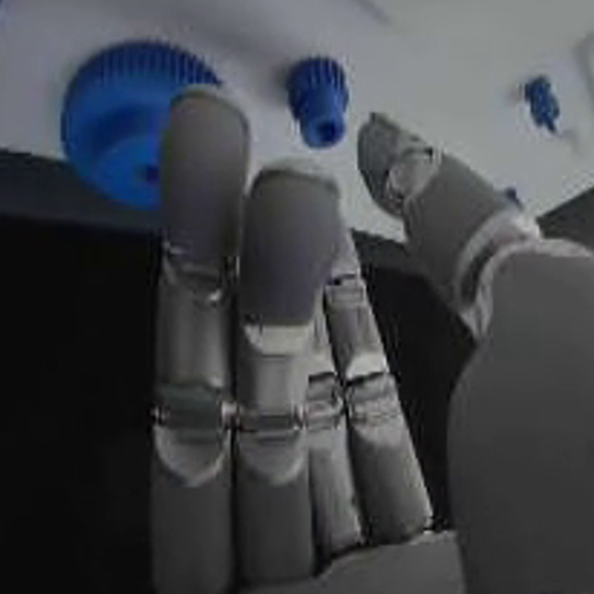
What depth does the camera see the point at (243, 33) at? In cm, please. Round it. Approximately 12 centimetres.
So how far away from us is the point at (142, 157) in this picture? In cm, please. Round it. Approximately 13 centimetres.
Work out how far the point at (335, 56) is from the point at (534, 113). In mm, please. Approximately 94 millimetres.
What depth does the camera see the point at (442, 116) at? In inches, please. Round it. Approximately 7 inches.
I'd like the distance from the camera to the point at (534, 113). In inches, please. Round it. Approximately 6 inches.
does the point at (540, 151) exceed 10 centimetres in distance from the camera Yes.
